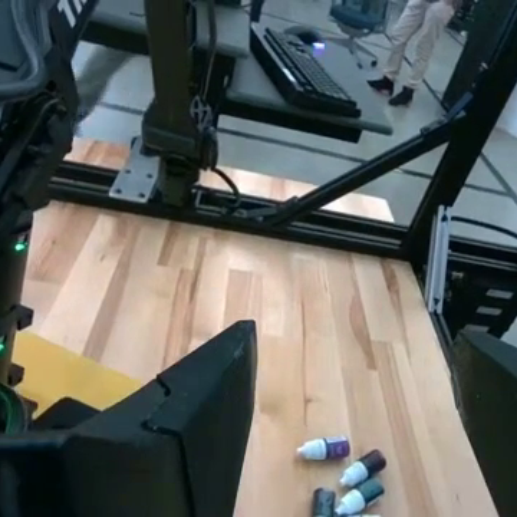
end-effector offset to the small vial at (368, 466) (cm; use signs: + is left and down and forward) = -3, 26, 23
